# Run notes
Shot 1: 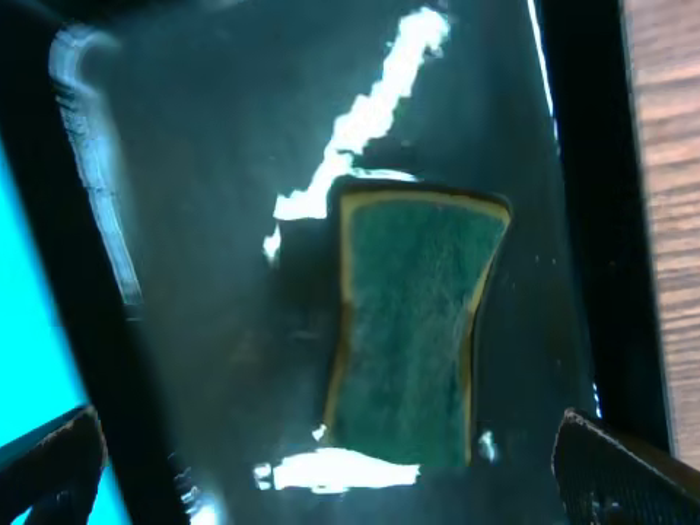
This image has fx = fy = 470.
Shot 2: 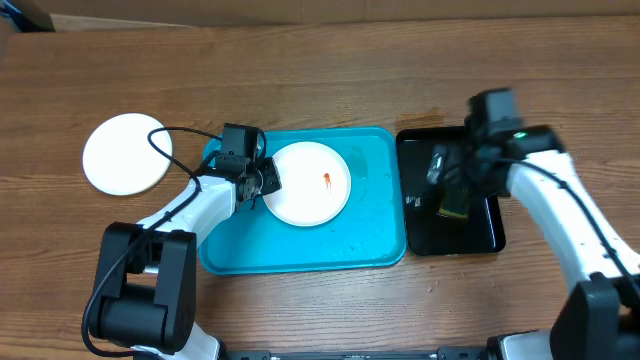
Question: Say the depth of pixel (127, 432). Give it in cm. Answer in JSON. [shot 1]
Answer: {"answer_cm": 20.0}

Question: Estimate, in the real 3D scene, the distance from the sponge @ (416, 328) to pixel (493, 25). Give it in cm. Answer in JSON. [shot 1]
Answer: {"answer_cm": 10.8}

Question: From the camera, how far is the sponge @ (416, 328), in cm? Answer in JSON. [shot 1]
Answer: {"answer_cm": 17.2}

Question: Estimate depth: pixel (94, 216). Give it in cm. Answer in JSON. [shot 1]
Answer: {"answer_cm": 18.7}

